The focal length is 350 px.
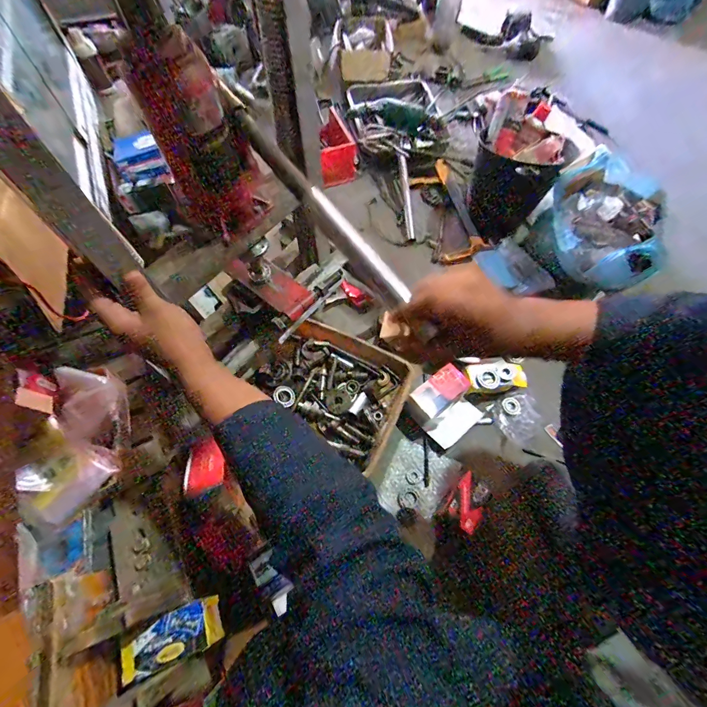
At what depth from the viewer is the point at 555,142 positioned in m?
0.82

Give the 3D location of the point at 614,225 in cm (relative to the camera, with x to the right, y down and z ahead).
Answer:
(53.4, -26.2, 71.2)

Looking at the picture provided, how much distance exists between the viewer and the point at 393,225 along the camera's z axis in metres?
1.02

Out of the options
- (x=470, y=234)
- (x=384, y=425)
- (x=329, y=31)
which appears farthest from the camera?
(x=329, y=31)

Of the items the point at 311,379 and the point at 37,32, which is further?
the point at 37,32

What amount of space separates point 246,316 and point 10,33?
0.77 m

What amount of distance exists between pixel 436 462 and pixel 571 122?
0.96 meters

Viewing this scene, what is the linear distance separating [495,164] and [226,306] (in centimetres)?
72.4

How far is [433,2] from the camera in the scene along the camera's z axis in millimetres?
1427

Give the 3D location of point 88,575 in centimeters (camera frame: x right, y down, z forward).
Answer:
(-35.2, 29.5, 46.3)

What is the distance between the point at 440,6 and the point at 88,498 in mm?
2019

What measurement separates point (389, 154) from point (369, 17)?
70.1 centimetres

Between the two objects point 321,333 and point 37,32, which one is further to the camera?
point 37,32

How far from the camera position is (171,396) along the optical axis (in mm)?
648

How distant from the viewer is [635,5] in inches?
70.36

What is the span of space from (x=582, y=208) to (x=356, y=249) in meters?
0.66

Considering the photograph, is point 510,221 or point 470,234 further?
point 470,234

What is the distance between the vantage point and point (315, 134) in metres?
1.14

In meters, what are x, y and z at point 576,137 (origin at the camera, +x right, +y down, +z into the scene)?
(0.593, -0.576, 0.927)

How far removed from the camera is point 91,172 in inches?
35.51

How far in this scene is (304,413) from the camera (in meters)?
0.74

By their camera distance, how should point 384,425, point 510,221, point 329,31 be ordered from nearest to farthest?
point 384,425
point 510,221
point 329,31

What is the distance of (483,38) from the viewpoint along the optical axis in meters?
1.43
